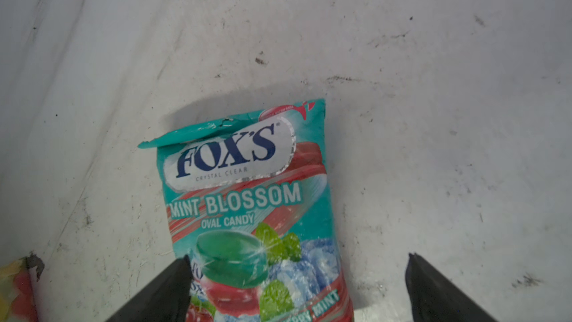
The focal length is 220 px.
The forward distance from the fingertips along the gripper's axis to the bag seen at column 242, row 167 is 48 millimeters.
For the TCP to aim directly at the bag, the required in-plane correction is 32 millimeters left and 17 millimeters up.
